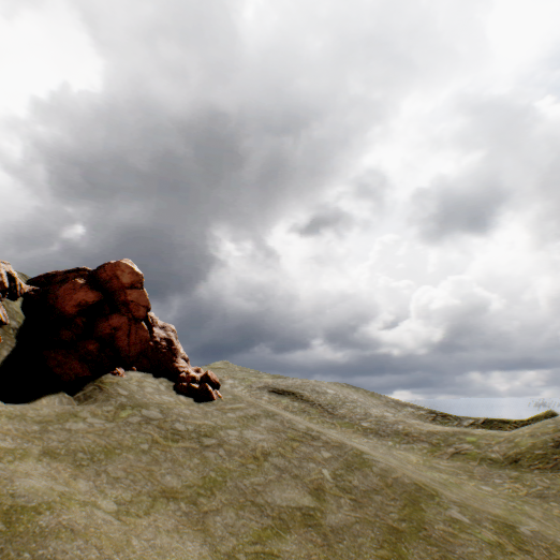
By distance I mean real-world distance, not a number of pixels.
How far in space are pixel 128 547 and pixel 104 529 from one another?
81 centimetres

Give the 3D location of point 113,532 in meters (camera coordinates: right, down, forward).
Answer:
(-4.48, 6.75, 9.17)

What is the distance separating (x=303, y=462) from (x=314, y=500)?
2715mm

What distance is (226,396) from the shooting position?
24.3 meters

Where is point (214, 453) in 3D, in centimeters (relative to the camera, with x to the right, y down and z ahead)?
(-315, 812, 1622)

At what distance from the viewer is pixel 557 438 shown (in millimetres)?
29537

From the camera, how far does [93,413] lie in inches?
647

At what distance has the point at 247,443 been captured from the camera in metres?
17.9

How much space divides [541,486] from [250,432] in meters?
20.2

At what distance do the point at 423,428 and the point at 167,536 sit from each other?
32643 millimetres

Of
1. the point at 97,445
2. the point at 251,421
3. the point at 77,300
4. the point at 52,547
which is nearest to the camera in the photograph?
the point at 52,547

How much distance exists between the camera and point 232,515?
1250cm

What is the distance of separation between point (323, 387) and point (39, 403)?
1507 inches

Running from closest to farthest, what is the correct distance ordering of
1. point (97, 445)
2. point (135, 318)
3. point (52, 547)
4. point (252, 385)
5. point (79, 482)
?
1. point (52, 547)
2. point (79, 482)
3. point (97, 445)
4. point (135, 318)
5. point (252, 385)

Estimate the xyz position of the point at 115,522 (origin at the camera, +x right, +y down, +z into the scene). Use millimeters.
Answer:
(-4703, 6904, 9745)

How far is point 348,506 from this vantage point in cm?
1479

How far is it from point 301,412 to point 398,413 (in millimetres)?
20072

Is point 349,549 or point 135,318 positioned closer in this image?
point 349,549

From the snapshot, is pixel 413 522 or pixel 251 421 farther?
pixel 251 421

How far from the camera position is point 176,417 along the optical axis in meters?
18.4

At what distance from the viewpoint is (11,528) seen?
25.5 feet

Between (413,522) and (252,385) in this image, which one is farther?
(252,385)

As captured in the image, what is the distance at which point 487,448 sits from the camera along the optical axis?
3119 cm
